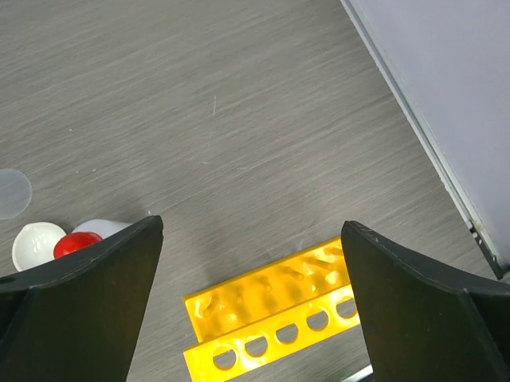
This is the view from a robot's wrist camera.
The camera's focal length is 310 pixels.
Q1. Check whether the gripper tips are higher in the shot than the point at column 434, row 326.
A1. Yes

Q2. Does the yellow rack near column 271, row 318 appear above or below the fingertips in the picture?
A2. Below

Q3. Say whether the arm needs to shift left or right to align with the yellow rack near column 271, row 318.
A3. Right

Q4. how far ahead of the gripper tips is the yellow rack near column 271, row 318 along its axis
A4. 15 mm

